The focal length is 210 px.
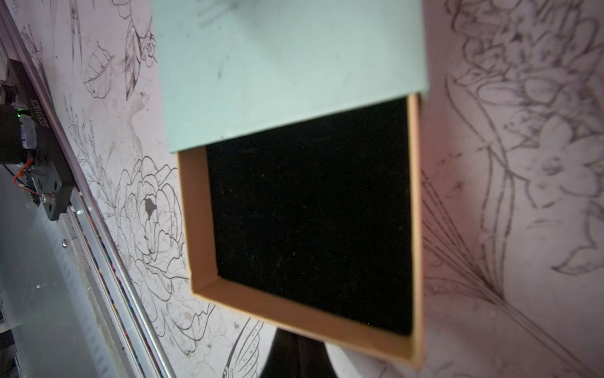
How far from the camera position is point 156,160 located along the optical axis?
0.153 m

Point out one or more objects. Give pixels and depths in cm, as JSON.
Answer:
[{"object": "tan drawer", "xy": [294, 314], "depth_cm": 8.0}]

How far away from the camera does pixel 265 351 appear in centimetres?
12.0

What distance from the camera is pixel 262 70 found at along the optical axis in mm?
64

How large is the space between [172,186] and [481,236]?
167mm

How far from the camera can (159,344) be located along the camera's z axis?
17.4cm

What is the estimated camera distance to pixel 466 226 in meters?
0.072

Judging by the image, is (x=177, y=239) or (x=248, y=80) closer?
(x=248, y=80)

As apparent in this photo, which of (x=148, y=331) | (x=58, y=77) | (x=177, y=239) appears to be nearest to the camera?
(x=177, y=239)

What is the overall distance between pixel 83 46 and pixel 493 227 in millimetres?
314

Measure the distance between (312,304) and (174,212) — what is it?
11.6cm

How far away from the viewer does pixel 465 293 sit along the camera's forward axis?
7.4cm

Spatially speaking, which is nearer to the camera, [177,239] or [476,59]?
[476,59]

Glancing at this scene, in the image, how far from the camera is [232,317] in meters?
0.130

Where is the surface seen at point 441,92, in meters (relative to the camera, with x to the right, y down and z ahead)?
(0.049, -0.029, 0.072)

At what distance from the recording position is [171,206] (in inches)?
5.90

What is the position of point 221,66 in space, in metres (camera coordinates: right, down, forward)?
(-0.025, -0.037, 0.072)

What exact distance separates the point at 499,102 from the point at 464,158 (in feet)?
0.058
